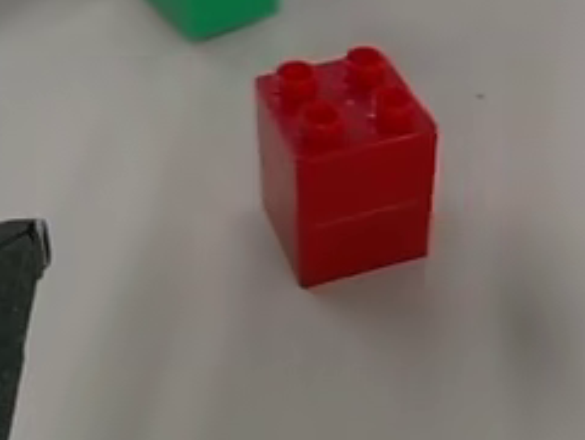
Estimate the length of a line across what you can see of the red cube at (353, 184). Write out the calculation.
Actual size: about 4.7 cm
Endpoints: (329, 62), (371, 269)
Size in pixels = sqrt((371 - 329)^2 + (269 - 62)^2) = 211 px
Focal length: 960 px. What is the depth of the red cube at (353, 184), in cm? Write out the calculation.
Depth = focal length * actual size / size in pixels = 960 * 4.7 / 211 = 21.4 cm
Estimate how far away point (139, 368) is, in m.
0.196
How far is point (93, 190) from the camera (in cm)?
23.8
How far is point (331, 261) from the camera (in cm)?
21.1
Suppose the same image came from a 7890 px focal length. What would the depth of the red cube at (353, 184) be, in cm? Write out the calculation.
Depth = focal length * actual size / size in pixels = 7890 * 4.7 / 211 = 175.7 cm
